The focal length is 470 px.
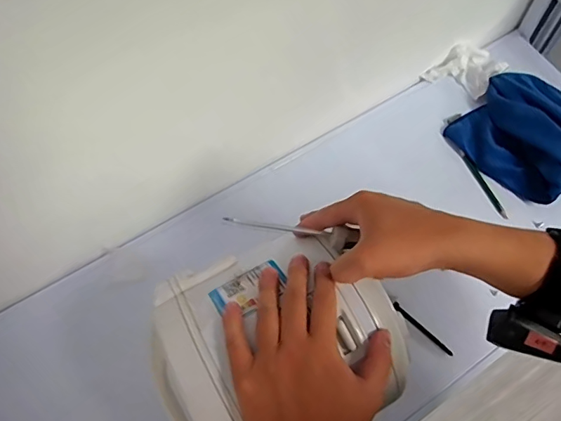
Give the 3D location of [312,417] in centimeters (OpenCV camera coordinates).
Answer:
(2.4, 15.4, 34.4)

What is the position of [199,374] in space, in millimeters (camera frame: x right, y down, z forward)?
(-64, 132, 382)

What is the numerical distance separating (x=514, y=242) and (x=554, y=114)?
1.389 feet

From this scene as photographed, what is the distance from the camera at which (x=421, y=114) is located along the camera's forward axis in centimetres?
74.6

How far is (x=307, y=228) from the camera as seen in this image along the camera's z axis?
0.435 metres

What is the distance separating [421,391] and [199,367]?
0.343 m

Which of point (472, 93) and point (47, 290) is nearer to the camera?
point (47, 290)

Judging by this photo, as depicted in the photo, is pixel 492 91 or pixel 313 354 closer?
pixel 313 354

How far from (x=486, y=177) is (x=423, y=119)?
135 millimetres

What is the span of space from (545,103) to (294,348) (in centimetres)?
57.5

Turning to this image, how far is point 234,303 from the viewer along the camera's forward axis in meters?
0.407

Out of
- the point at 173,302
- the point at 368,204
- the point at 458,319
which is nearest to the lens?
the point at 368,204

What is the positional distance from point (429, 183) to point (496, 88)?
0.186m

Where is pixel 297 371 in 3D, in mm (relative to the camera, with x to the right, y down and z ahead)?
(13, 123, 356)

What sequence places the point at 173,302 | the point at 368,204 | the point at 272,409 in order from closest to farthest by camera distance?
the point at 272,409 → the point at 368,204 → the point at 173,302

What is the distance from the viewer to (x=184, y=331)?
0.403m

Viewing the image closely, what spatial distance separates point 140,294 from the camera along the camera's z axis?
61.3 cm

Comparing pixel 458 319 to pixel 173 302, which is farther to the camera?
pixel 458 319

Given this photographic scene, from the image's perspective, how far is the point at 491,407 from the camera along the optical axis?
1.354 metres

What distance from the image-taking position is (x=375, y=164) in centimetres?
73.1

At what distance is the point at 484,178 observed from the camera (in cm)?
69.9

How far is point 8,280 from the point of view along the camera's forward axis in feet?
2.024

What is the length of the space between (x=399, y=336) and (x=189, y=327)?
19.0cm
